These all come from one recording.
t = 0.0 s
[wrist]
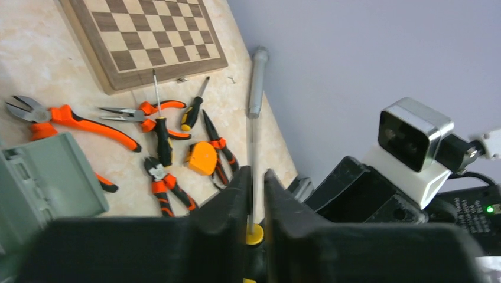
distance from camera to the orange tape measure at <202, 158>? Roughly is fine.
around 477 millimetres
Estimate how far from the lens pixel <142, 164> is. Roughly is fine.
around 403 millimetres
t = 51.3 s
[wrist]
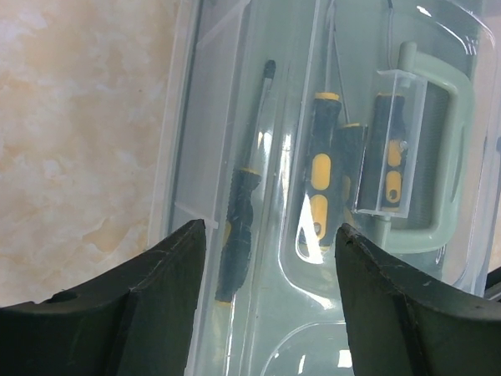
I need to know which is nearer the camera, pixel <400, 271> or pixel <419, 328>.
pixel <419, 328>
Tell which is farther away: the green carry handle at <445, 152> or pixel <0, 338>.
the green carry handle at <445, 152>
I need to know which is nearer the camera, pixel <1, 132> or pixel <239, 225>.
pixel <239, 225>
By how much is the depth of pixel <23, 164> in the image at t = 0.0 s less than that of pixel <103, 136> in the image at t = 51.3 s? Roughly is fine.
137 millimetres
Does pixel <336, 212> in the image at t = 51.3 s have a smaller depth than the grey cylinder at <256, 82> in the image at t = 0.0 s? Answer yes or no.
yes
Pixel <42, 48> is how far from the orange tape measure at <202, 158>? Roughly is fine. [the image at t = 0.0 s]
around 279 millimetres
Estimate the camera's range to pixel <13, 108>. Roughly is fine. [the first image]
around 279 millimetres
